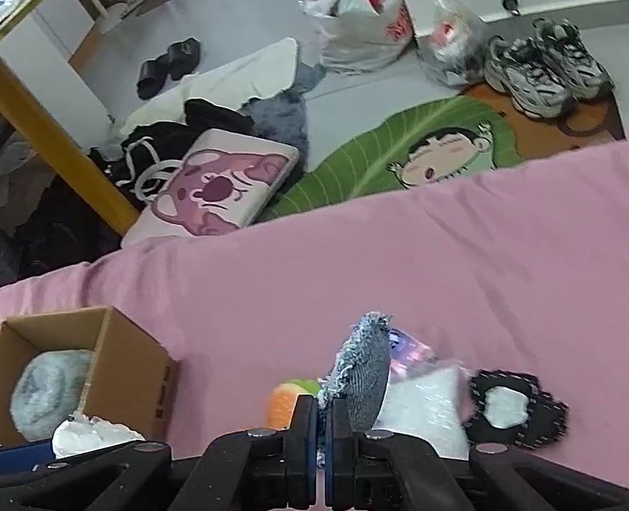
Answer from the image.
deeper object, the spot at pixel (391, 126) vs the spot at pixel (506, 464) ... the spot at pixel (391, 126)
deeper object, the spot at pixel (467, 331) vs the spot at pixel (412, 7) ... the spot at pixel (412, 7)
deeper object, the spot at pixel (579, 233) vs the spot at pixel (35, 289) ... the spot at pixel (35, 289)
